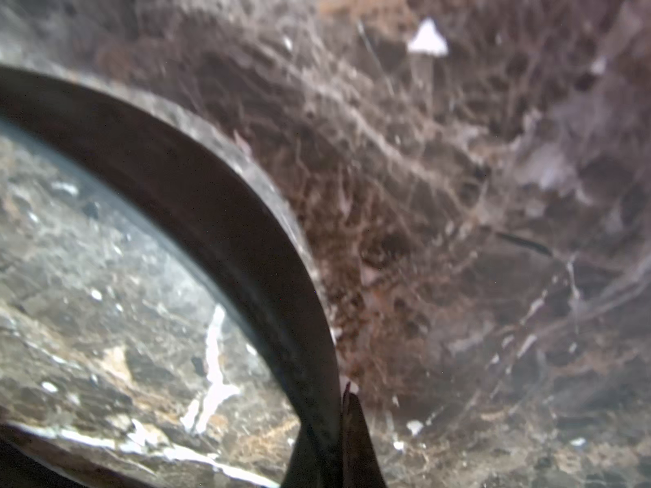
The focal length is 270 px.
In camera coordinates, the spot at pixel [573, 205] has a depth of 7.2 cm.
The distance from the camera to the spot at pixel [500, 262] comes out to 7.9 cm.
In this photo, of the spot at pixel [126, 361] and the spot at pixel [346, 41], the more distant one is the spot at pixel [126, 361].
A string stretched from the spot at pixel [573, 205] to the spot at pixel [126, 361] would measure 15.4 cm.
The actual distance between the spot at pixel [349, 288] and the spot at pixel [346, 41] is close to 6.2 cm.
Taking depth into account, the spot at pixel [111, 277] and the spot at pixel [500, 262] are 12.4 cm apart.
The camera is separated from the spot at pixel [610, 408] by 8.9 cm.
